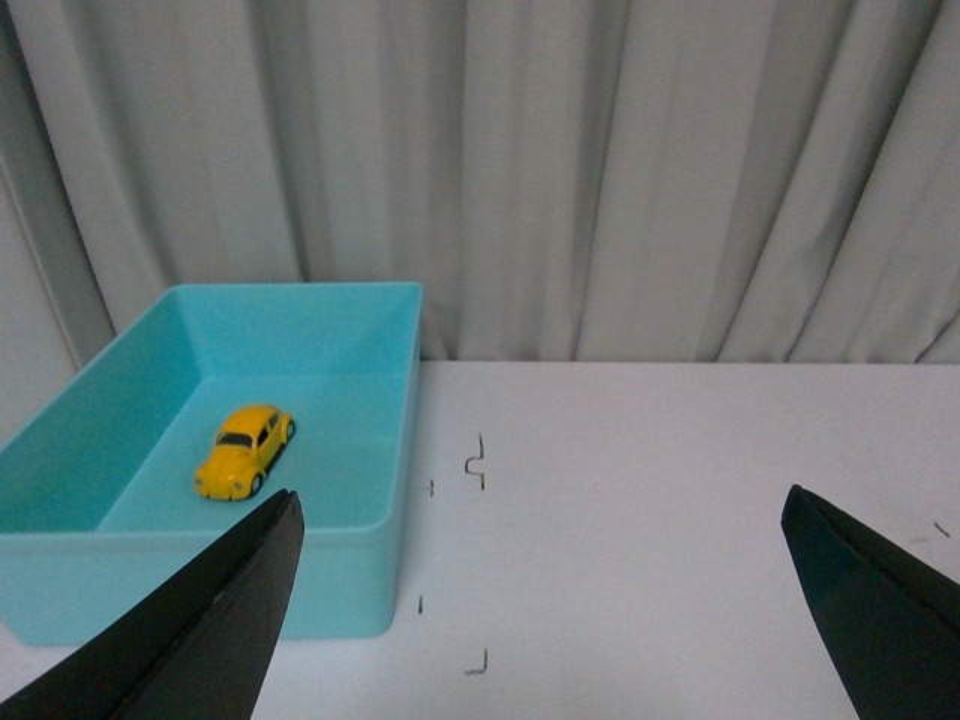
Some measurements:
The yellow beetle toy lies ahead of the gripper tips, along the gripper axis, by twenty-eight centimetres.
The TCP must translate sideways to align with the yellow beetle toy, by eighteen centimetres to the left.
